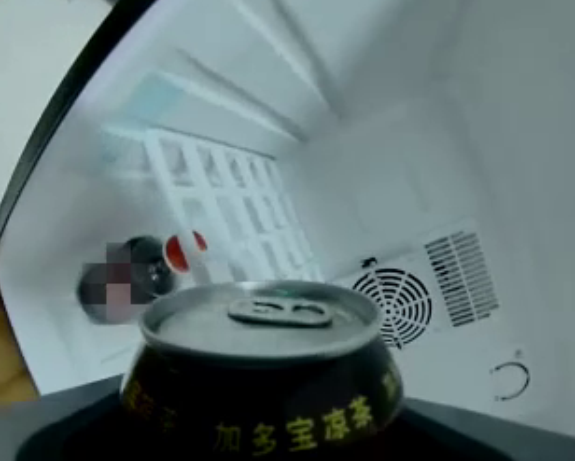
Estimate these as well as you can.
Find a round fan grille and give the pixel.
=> (392, 303)
